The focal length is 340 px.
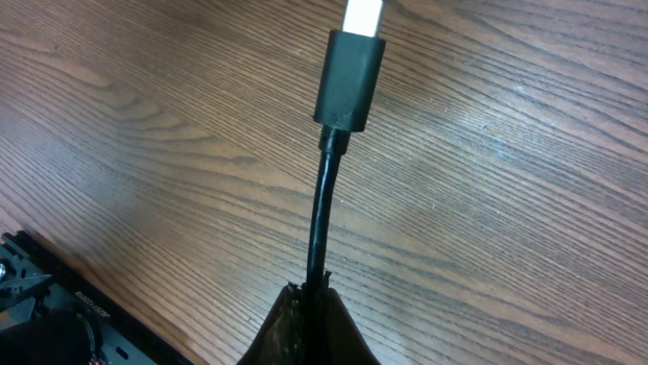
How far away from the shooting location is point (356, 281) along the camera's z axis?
0.27 metres

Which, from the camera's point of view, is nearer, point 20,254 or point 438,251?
point 438,251

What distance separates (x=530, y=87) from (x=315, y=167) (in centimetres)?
16.2

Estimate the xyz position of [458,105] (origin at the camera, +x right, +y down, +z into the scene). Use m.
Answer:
(0.096, -0.055, 0.242)

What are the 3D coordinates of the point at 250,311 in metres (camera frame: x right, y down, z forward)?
(-0.065, 0.114, 0.298)

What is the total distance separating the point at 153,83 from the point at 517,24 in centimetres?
31.0

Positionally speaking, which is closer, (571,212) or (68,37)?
(571,212)

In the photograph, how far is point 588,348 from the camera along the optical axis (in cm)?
22.5

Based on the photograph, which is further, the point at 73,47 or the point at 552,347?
the point at 73,47

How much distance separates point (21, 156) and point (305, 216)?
0.36m

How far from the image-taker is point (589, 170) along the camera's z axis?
0.726ft

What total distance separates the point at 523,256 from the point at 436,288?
2.48 inches

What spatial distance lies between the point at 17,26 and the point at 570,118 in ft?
1.82

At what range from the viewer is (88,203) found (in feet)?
1.16

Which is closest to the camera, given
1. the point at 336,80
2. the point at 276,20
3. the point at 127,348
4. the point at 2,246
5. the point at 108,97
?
the point at 336,80

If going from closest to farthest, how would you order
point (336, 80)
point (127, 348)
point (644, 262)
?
point (336, 80), point (644, 262), point (127, 348)

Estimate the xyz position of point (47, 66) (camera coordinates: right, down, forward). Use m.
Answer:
(-0.308, -0.130, 0.367)

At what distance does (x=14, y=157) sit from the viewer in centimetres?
38.8

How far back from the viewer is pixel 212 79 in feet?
0.99

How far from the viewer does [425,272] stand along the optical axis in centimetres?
25.3

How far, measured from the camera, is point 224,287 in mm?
306

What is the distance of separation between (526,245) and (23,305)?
479 millimetres

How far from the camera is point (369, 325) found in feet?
0.88
